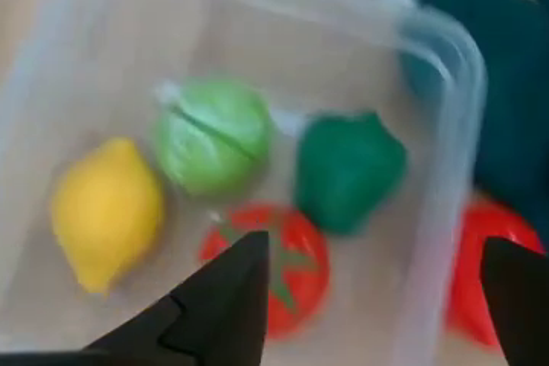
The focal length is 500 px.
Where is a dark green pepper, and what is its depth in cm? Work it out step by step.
Location: (348, 171)
Opposite edges: (305, 129), (380, 205)
Span in the image = sqrt((380 - 305)^2 + (205 - 129)^2) = 107 px
True span ≈ 4.6 cm
Depth = focal length * true span / span in the image = 500 * 4.6 / 107 = 21.5 cm
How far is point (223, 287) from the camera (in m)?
0.078
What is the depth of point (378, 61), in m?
0.264
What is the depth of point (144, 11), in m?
0.258
